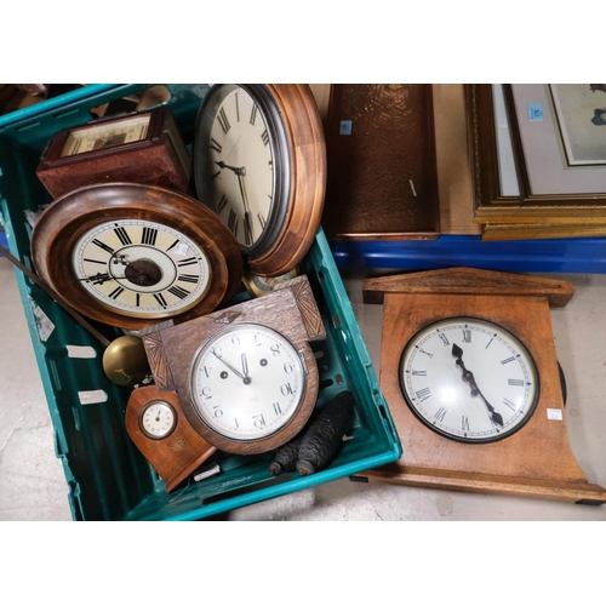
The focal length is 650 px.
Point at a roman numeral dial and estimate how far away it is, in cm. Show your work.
Location: (469, 379)
Edges: (402, 354), (535, 405)
Size in the image = √((535 - 402)² + (405 - 354)²) = 142 px
Real size ≈ 20.6 cm
Distance from the camera = focal length × real size / size in the image = 650 × 20.6 / 142 = 94.3 cm
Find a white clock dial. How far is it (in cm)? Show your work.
Location: (243, 164)
Edges: (230, 85), (256, 250)
Size in the image = √((256 - 230)² + (250 - 85)²) = 167 px
Real size ≈ 21.6 cm
Distance from the camera = focal length × real size / size in the image = 650 × 21.6 / 167 = 84.1 cm
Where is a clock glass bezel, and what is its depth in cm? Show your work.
Location: (276, 153)
Edges: (224, 84), (270, 247)
Size in the image = √((270 - 224)² + (247 - 84)²) = 169 px
Real size ≈ 21.1 cm
Distance from the camera = focal length × real size / size in the image = 650 × 21.1 / 169 = 81.2 cm
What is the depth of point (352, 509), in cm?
95.4
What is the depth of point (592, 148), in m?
0.957
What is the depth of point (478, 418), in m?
0.919
